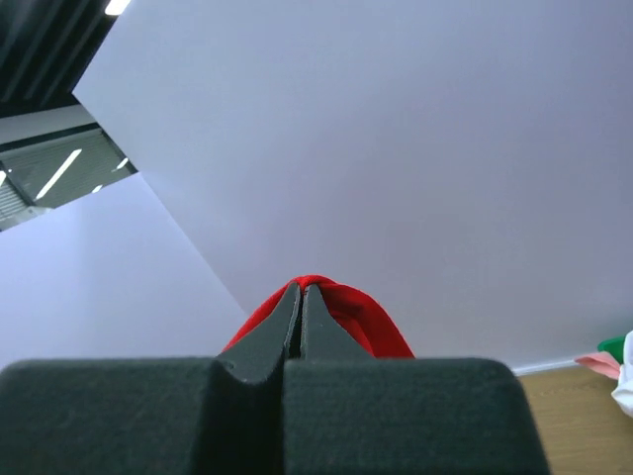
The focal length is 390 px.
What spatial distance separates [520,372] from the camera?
91.3 centimetres

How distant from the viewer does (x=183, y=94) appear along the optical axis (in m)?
0.956

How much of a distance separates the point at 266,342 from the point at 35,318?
0.951 metres

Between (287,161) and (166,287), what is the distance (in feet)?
1.626

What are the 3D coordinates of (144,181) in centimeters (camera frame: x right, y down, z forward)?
(-51.8, -17.2, 114.9)

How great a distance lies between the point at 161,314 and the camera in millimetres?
1036

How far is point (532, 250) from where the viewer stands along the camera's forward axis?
79.3 cm

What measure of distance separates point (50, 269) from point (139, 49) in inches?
22.27

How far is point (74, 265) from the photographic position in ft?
2.999

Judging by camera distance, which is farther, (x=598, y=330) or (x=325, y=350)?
(x=598, y=330)

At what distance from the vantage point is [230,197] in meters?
1.048

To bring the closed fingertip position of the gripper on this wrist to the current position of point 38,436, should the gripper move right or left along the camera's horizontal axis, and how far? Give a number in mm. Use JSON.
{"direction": "left", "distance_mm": 17}

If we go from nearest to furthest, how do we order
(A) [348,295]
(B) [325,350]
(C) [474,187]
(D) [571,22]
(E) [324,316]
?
(B) [325,350] < (E) [324,316] < (A) [348,295] < (D) [571,22] < (C) [474,187]

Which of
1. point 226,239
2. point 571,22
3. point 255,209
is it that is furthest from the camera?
point 226,239

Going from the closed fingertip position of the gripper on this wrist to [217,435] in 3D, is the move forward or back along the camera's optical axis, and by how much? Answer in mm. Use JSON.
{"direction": "back", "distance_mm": 112}

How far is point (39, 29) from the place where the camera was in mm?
2682

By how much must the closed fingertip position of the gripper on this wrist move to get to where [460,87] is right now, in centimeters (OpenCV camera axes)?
(26.4, -29.8, 55.7)

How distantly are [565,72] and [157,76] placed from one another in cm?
88.4

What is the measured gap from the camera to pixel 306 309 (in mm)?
113

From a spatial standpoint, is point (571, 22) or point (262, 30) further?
point (262, 30)

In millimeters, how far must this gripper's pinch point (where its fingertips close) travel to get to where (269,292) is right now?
1033

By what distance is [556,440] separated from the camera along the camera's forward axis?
72.4cm

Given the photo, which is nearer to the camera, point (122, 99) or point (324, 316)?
point (324, 316)

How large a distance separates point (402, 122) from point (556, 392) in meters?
0.651

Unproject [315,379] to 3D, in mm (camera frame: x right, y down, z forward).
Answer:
(0, 12, 34)

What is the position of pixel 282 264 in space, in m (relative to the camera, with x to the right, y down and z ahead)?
(-0.103, 0.070, 1.086)

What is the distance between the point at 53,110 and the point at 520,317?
4251 mm
